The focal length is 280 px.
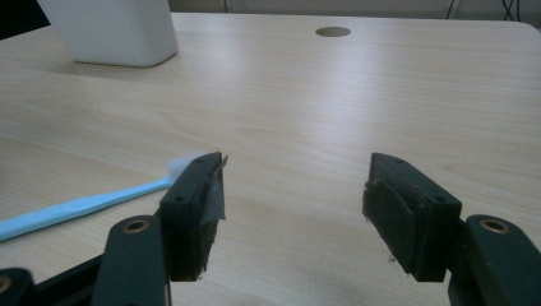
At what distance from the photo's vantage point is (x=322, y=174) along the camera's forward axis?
0.181 metres

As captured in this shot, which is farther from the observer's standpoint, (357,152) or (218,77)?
(218,77)

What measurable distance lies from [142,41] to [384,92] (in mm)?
266

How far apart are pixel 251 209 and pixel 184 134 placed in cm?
9.8

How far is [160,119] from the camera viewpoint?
0.803 ft

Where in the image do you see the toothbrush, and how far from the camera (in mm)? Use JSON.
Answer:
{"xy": [82, 205], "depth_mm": 165}

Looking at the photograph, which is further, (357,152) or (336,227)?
(357,152)

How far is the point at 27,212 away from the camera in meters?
0.172

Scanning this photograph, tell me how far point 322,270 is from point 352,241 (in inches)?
0.91

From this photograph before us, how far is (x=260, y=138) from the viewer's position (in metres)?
0.214

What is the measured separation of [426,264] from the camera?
72 mm

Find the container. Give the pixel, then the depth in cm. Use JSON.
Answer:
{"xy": [109, 28], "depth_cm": 30.6}

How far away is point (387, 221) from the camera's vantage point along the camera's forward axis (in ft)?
0.281

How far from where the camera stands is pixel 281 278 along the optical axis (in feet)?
0.425

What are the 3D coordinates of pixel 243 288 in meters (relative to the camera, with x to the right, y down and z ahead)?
(-0.012, 0.063, 0.127)

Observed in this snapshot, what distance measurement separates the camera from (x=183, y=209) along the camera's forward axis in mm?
65

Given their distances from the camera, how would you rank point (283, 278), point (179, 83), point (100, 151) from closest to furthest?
1. point (283, 278)
2. point (100, 151)
3. point (179, 83)

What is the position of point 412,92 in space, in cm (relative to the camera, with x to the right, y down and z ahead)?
(13.0, -5.5, 25.2)

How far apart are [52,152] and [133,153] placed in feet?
0.224
